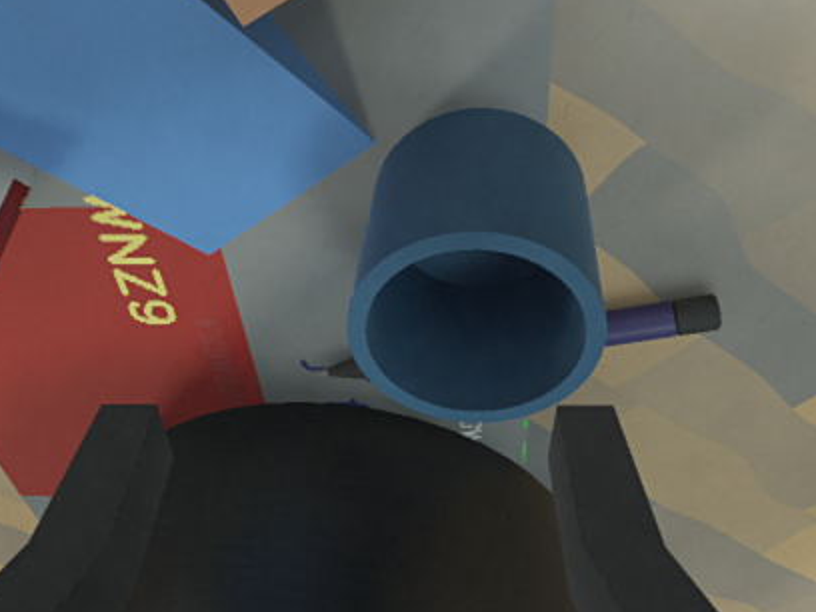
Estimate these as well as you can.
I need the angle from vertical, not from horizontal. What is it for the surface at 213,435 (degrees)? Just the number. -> 12
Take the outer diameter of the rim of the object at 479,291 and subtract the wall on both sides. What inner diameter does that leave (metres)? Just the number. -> 0.051
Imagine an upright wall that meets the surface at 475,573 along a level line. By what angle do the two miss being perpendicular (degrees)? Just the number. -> 83
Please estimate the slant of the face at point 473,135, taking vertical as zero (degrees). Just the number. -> 0
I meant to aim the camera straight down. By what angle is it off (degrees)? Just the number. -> 41
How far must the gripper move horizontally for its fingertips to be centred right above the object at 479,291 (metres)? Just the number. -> 0.030
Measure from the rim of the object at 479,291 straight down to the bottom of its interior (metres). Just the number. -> 0.049
